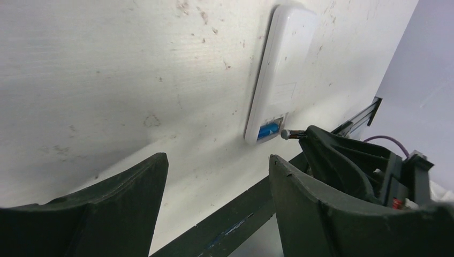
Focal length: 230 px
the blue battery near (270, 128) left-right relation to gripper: Right
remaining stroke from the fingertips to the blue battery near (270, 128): 3.2 in
